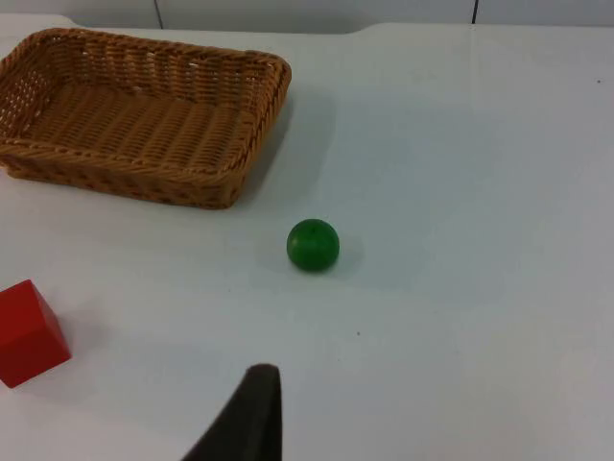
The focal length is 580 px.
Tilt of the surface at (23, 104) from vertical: 21 deg
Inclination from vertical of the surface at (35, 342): 3 deg
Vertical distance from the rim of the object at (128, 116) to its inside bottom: 5 centimetres
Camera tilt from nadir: 42 deg
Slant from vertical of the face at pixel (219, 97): 22 deg
